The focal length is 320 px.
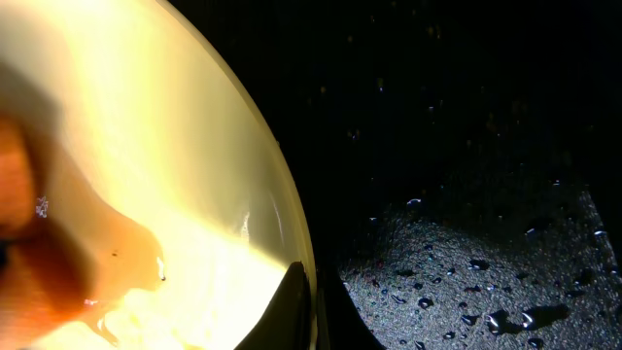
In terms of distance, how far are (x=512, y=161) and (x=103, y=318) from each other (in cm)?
16.3

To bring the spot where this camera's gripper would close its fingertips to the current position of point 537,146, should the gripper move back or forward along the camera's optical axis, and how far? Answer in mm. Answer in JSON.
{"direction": "back", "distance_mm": 19}

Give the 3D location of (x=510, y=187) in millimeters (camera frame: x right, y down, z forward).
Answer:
(52, 3, 80)

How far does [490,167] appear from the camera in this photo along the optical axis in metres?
0.080

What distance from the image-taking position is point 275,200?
0.099 meters

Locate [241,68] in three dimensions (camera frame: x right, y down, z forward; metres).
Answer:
(-0.019, -0.030, 0.089)

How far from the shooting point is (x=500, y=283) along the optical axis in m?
0.087

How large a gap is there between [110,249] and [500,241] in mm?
135

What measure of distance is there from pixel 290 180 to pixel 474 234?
0.176 ft

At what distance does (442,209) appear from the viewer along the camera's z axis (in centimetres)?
8.6

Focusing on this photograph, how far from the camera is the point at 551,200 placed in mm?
79

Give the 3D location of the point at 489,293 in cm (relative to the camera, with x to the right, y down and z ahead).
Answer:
(5.1, 3.4, 8.9)

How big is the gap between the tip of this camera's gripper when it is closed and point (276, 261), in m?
0.015

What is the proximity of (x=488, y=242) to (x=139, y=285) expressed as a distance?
0.125 metres

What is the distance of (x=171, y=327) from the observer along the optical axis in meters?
0.124

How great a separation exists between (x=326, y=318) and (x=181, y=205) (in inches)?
2.71

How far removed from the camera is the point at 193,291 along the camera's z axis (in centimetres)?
11.7

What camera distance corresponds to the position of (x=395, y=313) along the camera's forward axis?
9.8cm

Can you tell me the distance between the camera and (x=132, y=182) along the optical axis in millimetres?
111

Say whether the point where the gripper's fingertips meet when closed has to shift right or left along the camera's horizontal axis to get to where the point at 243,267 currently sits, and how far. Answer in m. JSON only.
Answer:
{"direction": "left", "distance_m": 0.022}

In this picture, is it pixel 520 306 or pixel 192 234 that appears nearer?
pixel 520 306

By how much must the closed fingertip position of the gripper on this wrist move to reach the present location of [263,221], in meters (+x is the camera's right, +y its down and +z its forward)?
(-0.014, -0.020, 0.007)

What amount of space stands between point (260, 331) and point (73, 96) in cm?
10.2

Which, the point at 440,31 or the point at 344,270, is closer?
the point at 440,31
